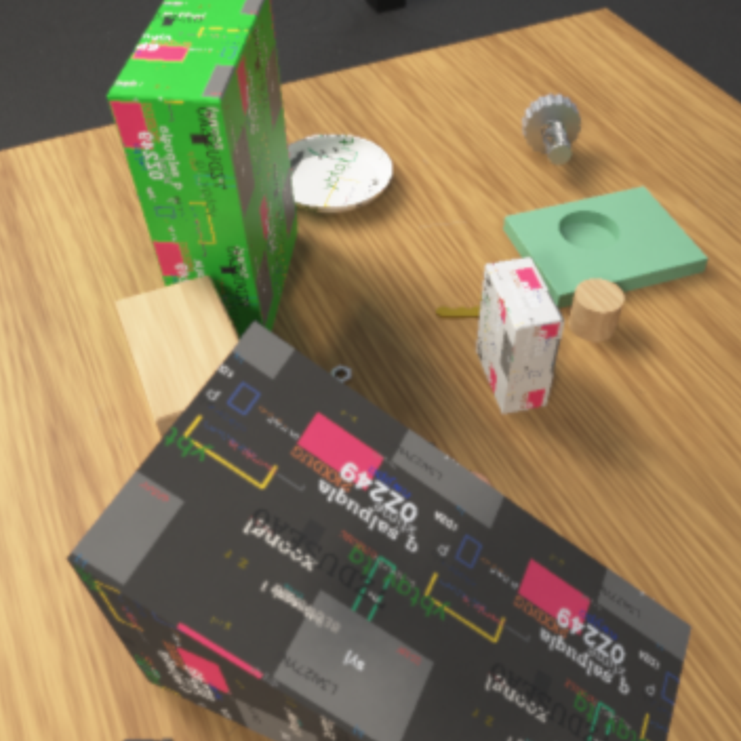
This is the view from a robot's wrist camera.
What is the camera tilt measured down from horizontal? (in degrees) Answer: 49
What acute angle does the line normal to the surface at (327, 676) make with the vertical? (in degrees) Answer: 27
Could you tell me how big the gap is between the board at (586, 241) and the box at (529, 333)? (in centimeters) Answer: 4
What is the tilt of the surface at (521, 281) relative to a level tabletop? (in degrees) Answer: 0
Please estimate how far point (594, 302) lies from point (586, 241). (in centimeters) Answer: 8
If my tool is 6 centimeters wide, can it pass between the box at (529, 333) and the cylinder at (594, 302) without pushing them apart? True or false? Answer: false
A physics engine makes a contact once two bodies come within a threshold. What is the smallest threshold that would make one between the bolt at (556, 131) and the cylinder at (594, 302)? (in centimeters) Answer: 12
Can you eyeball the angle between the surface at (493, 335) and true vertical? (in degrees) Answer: 0
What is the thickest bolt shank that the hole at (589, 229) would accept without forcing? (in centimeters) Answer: 4
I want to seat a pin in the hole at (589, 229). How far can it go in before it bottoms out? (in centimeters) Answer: 1
